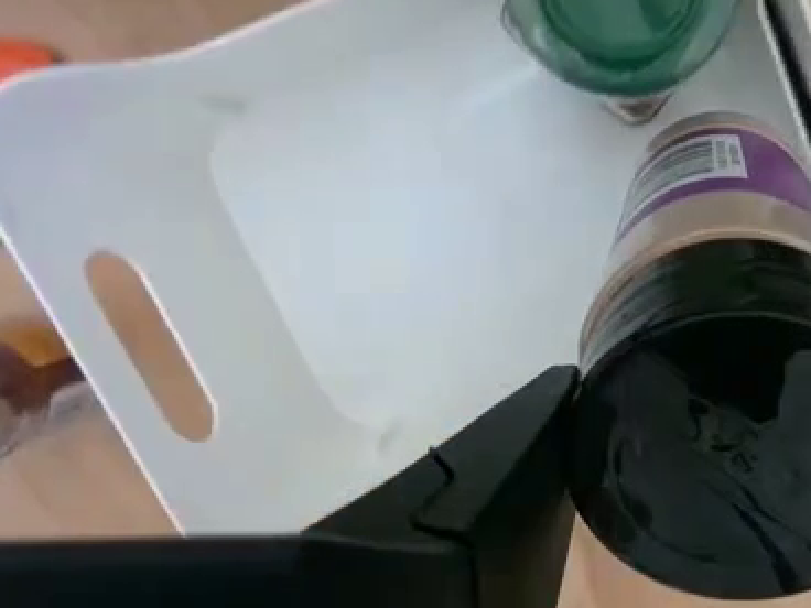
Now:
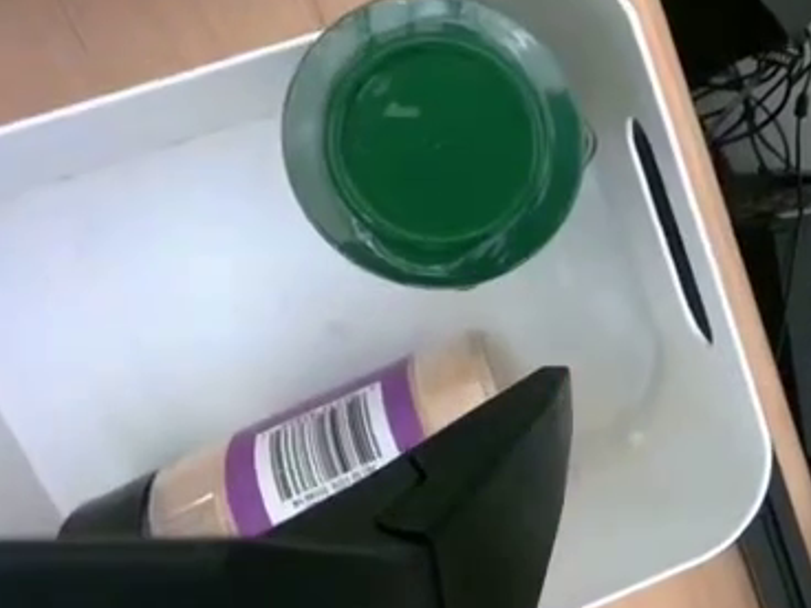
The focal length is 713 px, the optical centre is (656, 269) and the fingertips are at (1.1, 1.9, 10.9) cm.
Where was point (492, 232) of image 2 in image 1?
[668, 44]
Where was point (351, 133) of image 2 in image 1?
out of view
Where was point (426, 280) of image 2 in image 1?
[617, 89]
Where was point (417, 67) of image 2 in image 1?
out of view
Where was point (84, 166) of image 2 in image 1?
[313, 67]
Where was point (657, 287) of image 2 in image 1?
[791, 146]
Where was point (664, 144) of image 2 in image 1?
[792, 1]
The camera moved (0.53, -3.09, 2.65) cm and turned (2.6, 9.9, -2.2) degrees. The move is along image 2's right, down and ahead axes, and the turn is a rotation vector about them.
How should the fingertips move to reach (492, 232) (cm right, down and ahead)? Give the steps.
Same point in image 1: (668, 44)
Lens distortion: small
Corrected for the turn = (668, 44) rotated by (-2.6, -9.9, 2.2) degrees = (553, 75)
Parallax in y = 75 − 232 = -157 px
Pixels from centre = 75 − 269 = -194 px
Depth = (focal length × move down − pixels from centre × move ahead) ÷ parallax = (713 × (-3.09) − (-194) × 2.65) ÷ (-157) = (-2203.17 − (-514.1)) ÷ (-157) = -1689.07 ÷ (-157) = 10.8 cm
Right of the camera = (x − centre x) × depth ÷ focal length = (492 − 656) × 10.8 ÷ 713 = -2.5 cm
Down from the camera = (y − centre y) × depth ÷ focal length = (232 − 269) × 10.8 ÷ 713 = -0.6 cm
From the fingertips = (right, down, depth) − fingertips = (-2.5, -0.6, 10.8) − (1.1, 1.9, 10.9) = (-3.6, -2.5, -0.1) cm
Between the fingers? no
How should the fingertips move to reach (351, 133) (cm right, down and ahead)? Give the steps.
Same point in image 1: out of view, so can't triangulate
Depth by eye ≈ 10.3 cm
Right of the camera = (x − centre x) × depth ÷ focal length = (351 − 656) × 10.3 ÷ 713 = -4.4 cm
Down from the camera = (y − centre y) × depth ÷ focal length = (133 − 269) × 10.3 ÷ 713 = -2.0 cm
From the fingertips = (right, down, depth) − fingertips = (-4.4, -2.0, 10.3) − (1.1, 1.9, 10.9) = (-5.5, -3.9, -0.6) cm
Between the fingers? no
